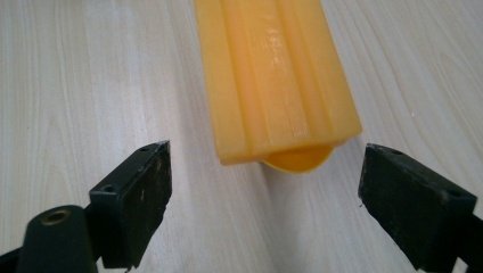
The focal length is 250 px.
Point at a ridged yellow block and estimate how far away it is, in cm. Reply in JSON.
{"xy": [283, 108], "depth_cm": 12.1}
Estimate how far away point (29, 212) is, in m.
0.19
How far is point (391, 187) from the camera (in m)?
0.08
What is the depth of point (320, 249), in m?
0.18
